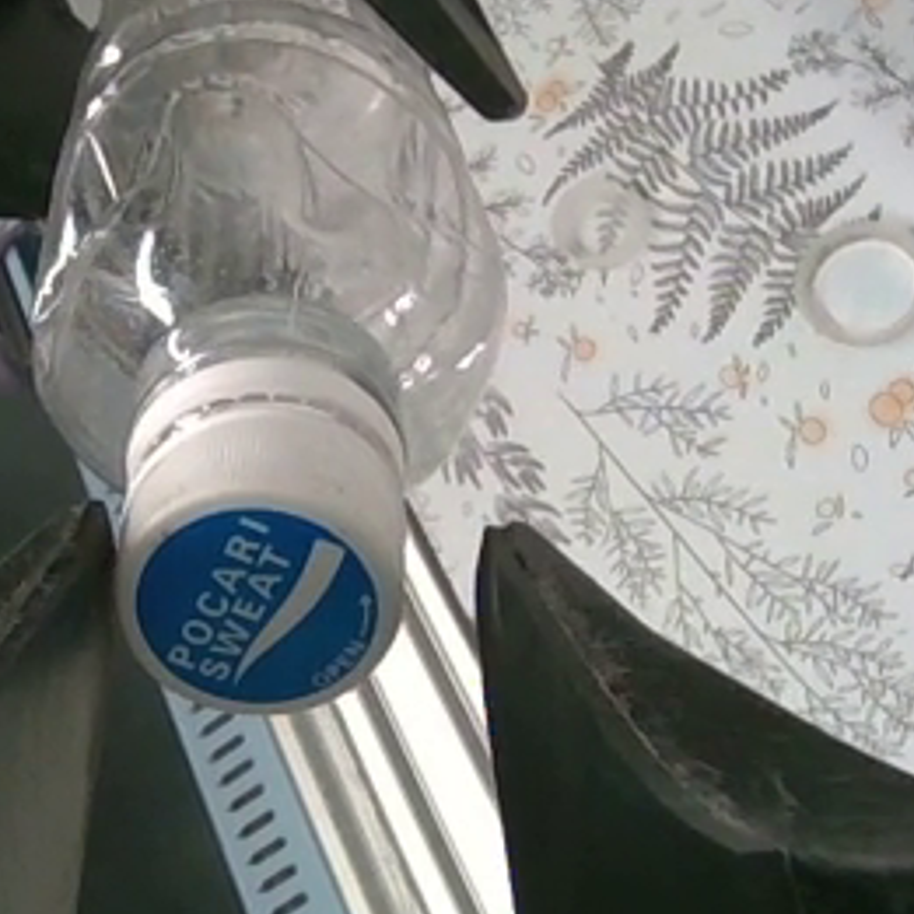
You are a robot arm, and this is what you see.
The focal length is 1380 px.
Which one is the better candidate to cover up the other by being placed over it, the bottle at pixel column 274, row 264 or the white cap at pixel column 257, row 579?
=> the bottle
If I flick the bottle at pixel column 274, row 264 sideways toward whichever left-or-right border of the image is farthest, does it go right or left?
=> right
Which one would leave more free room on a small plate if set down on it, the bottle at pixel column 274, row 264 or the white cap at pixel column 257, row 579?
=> the white cap
